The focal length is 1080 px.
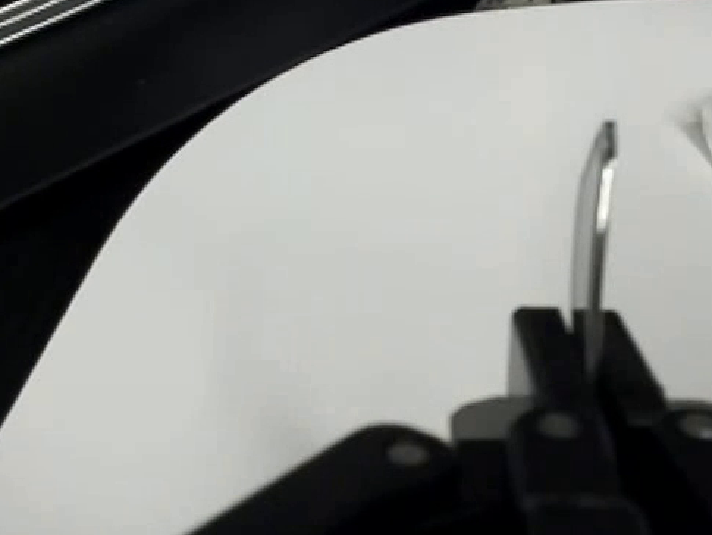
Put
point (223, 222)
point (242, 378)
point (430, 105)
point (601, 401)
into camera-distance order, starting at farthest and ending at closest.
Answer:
point (430, 105), point (223, 222), point (242, 378), point (601, 401)

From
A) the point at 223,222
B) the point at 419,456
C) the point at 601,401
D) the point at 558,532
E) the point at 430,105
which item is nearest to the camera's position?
the point at 558,532

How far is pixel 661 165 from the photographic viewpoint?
31.9cm

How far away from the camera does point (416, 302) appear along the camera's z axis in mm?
291

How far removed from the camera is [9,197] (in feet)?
1.003

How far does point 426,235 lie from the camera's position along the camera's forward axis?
0.994 ft

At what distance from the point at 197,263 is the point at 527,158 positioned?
102mm

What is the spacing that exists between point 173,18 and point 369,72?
0.066 metres

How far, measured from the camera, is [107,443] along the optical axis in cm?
26.7

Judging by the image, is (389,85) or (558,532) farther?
(389,85)

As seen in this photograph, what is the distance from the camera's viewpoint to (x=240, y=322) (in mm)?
286

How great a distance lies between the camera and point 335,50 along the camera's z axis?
33.9cm

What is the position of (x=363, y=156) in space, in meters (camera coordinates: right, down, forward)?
(0.002, -0.033, 0.317)

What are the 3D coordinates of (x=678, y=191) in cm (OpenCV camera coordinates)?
(9.4, -2.2, 31.4)

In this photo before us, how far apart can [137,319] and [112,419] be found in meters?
0.029

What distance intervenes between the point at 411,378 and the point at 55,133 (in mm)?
130

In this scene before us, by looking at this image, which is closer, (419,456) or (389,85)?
(419,456)

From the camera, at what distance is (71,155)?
314 mm

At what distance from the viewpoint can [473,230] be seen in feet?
1.000

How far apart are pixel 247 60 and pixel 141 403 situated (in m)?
0.119

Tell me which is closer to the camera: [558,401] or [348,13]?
[558,401]

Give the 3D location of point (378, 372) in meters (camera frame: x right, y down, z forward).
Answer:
(0.006, 0.027, 0.280)
